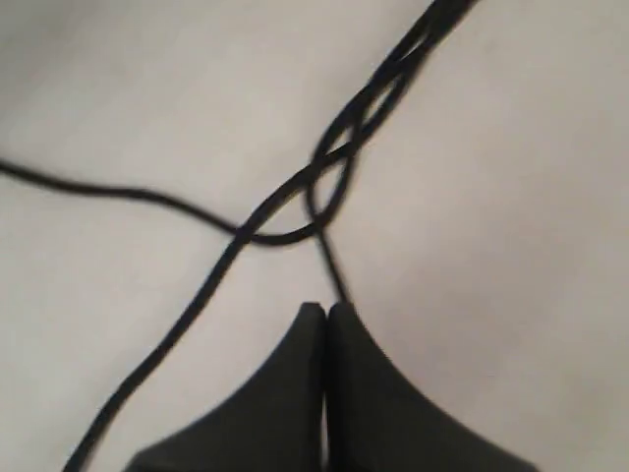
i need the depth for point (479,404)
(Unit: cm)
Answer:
24.5 centimetres
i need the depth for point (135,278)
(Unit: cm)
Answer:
25.6 centimetres
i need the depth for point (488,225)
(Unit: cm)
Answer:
26.9 centimetres
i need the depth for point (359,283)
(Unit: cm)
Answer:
25.9 centimetres
